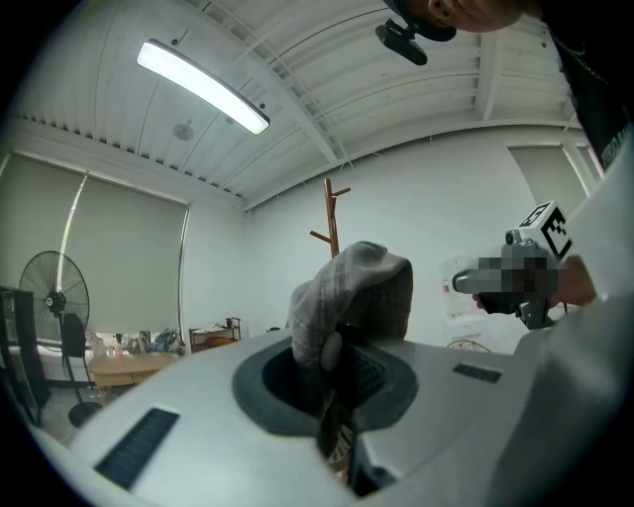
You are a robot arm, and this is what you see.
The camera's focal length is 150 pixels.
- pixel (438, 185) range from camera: 1.24 metres.
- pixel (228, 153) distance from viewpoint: 1.54 metres.
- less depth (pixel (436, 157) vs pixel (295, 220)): Pixel (436, 157).
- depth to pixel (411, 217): 1.35 metres.
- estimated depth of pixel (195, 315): 1.63 metres.
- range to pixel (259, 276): 2.27 metres.
